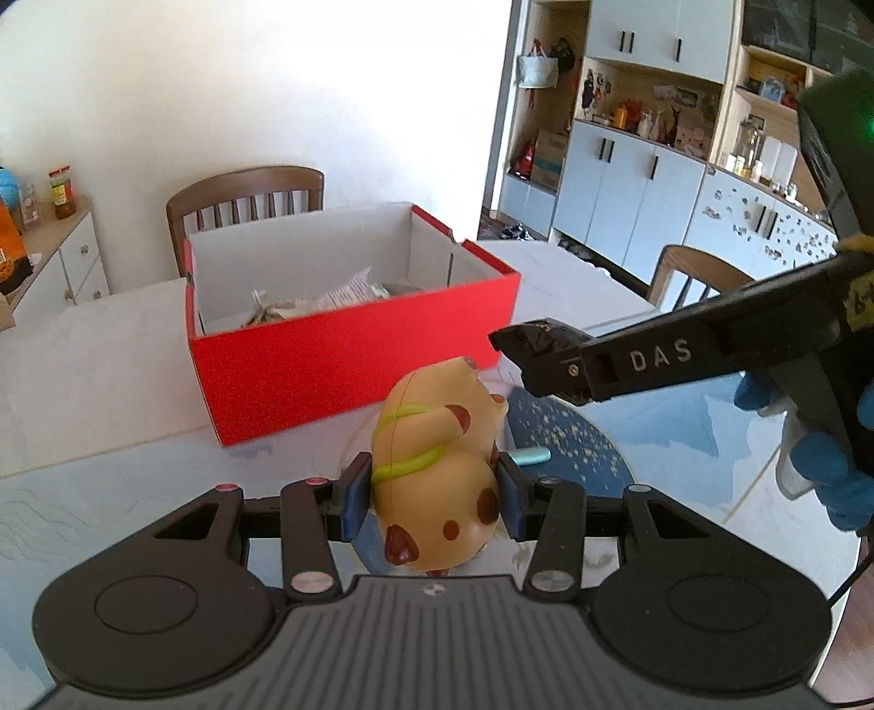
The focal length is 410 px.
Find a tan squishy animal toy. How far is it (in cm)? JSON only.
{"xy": [432, 481], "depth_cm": 11.5}
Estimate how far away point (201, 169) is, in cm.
88.8
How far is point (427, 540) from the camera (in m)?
0.110
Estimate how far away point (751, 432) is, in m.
0.372
